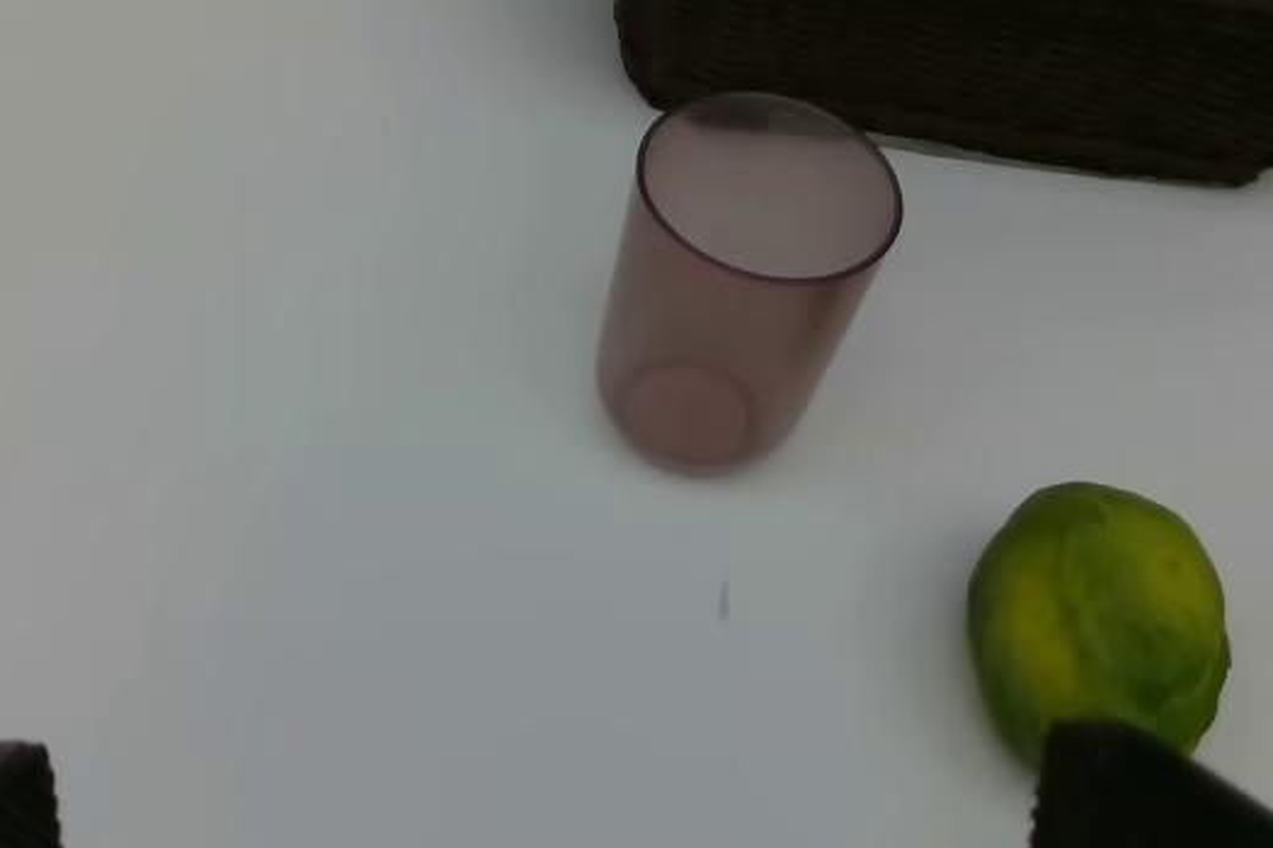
Determine whether the mauve cup is narrower than 8.4 cm. Return a boolean.
true
Please tell me how long the mauve cup is. Answer in centimeters.
10.6
depth from camera for the mauve cup
Answer in centimeters.
40.5
